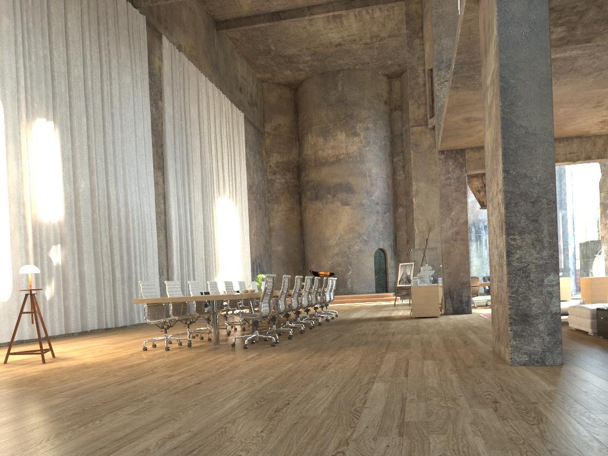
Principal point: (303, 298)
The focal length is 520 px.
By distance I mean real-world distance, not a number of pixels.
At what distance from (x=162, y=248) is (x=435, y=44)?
9.18 meters

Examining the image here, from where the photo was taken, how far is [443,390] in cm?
382

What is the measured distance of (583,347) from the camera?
577 cm

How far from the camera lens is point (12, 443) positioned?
2.97 m

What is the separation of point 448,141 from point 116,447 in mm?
10493

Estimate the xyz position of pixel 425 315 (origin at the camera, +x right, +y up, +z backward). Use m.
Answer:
(2.68, -0.38, -11.53)

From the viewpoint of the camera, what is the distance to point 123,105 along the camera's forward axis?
44.0ft

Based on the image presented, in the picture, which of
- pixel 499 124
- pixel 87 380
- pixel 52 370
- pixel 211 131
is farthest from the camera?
pixel 211 131

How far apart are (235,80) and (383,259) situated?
11.1 m

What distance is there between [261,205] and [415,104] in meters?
9.58

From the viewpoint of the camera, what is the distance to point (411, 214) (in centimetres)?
2682

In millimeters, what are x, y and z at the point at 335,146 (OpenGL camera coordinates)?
(1594, 7639, -26190)

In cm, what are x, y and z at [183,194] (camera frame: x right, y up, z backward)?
(-388, 336, -1686)

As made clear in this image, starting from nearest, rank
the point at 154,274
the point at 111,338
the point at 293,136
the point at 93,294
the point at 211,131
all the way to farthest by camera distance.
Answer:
1. the point at 111,338
2. the point at 93,294
3. the point at 154,274
4. the point at 211,131
5. the point at 293,136

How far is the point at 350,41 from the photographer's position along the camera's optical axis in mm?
23075

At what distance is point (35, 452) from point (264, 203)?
2443 cm

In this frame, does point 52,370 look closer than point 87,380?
No

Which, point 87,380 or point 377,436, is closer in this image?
point 377,436

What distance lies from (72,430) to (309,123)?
2578cm

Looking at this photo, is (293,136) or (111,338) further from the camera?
(293,136)

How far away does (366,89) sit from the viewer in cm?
2619

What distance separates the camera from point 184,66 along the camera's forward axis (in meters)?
17.3

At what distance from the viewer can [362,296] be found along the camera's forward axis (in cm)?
2396
